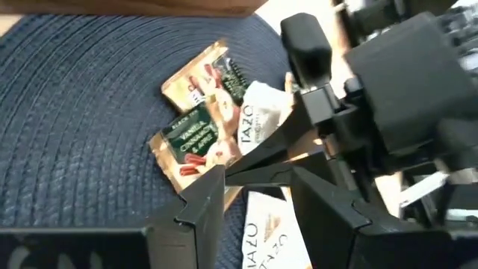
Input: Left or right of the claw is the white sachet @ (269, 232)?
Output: Right
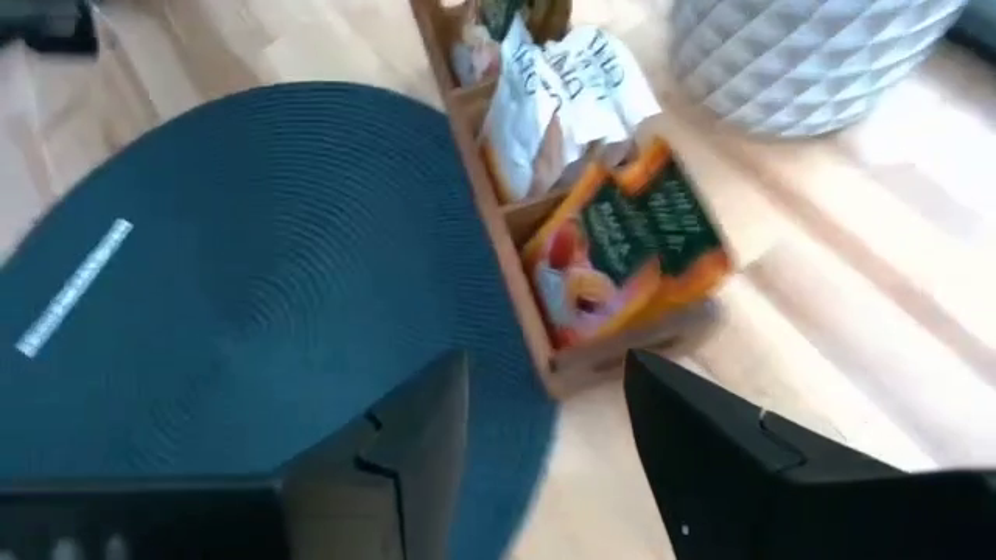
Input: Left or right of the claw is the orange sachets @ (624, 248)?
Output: Right
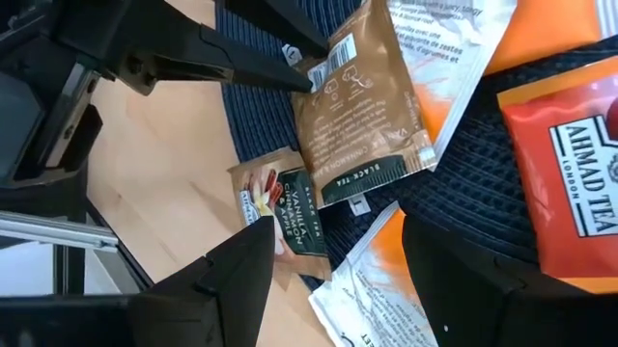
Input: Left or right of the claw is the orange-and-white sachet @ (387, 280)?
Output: Right
